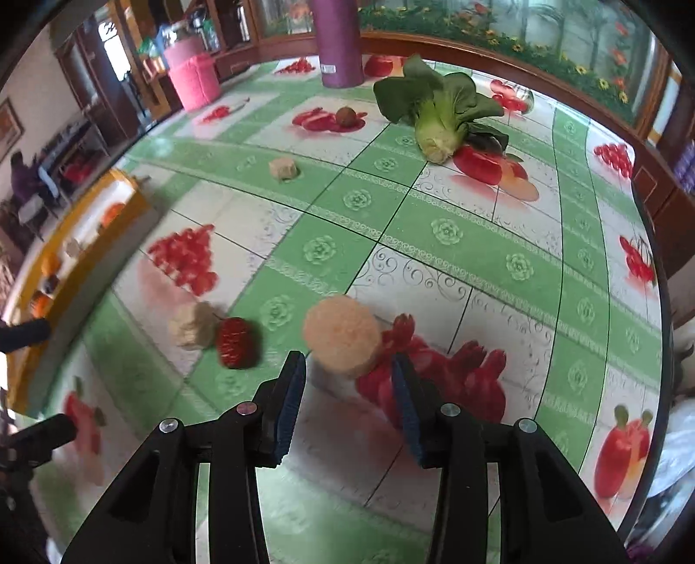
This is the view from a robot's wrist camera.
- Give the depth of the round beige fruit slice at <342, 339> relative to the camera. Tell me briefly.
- The z-distance from the camera to the round beige fruit slice at <342, 339> is 11.6 centimeters.
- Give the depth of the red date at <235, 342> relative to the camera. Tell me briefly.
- The z-distance from the camera to the red date at <235, 342> is 12.9 centimeters.
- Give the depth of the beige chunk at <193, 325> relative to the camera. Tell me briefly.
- The z-distance from the camera to the beige chunk at <193, 325> is 12.7 centimeters.
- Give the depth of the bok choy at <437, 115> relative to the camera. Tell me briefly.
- The z-distance from the camera to the bok choy at <437, 115> is 18.6 centimeters.
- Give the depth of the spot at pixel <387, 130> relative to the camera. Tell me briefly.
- The z-distance from the camera to the spot at pixel <387, 130> is 23.7 centimeters.
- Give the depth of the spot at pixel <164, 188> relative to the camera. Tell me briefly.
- The z-distance from the camera to the spot at pixel <164, 188> is 23.1 centimeters.
